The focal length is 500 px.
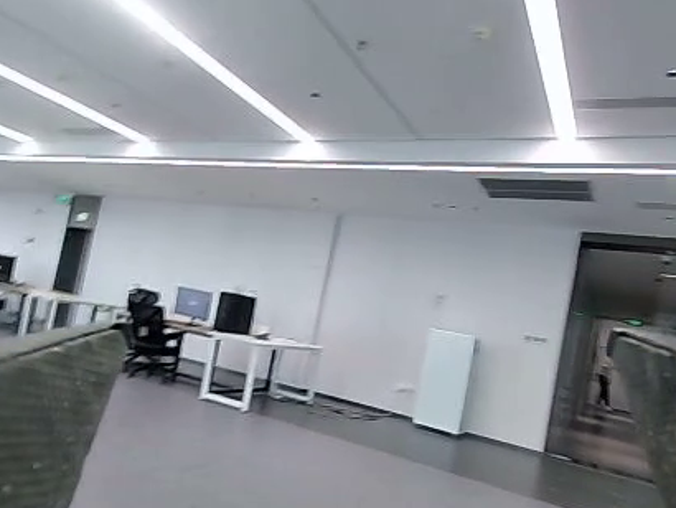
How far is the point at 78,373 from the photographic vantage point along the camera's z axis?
8.0 centimetres

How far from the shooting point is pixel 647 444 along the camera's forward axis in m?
0.077

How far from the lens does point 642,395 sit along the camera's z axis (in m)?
0.079

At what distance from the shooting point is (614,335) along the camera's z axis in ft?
0.297

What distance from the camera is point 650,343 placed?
0.258 feet

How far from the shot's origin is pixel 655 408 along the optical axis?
2.94 inches

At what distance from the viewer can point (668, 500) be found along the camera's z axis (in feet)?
0.232
